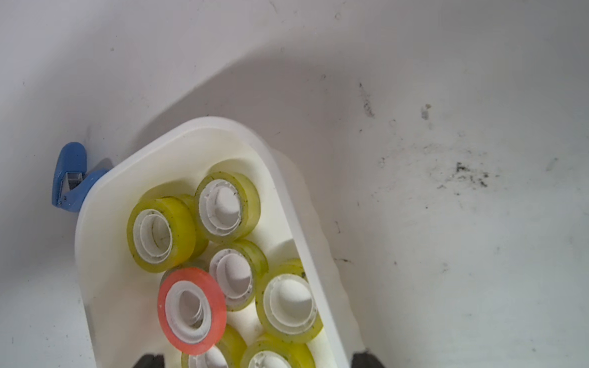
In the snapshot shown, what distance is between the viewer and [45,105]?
326 mm

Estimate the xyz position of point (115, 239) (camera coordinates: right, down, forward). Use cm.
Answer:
(-13.3, 3.9, 23.5)

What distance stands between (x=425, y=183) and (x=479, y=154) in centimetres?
2.9

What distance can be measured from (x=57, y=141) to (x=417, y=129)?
13.20 inches

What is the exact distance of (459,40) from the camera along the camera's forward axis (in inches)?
7.55

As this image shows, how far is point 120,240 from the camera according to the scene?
0.238 meters

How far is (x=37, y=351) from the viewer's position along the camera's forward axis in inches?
13.08

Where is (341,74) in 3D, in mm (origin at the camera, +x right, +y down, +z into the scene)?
(28, -64, 214)

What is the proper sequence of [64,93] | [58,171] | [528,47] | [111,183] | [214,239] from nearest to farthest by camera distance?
[528,47] < [111,183] < [214,239] < [58,171] < [64,93]

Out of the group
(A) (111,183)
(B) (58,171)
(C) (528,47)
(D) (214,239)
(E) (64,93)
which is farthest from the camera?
(E) (64,93)

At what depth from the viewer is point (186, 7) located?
257 mm

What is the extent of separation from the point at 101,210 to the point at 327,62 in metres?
0.178

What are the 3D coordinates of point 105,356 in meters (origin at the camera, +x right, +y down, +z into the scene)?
(-0.125, 0.106, 0.208)

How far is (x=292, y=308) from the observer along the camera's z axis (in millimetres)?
219

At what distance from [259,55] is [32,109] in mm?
282

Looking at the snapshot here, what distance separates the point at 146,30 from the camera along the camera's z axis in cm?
27.3

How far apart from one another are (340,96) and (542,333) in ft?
0.504

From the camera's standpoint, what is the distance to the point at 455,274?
19.3 cm

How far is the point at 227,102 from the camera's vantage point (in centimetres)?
24.4

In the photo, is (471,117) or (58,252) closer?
(471,117)

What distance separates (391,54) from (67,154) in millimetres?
280

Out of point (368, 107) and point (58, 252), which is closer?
point (368, 107)

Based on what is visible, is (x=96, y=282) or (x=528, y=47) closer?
(x=528, y=47)
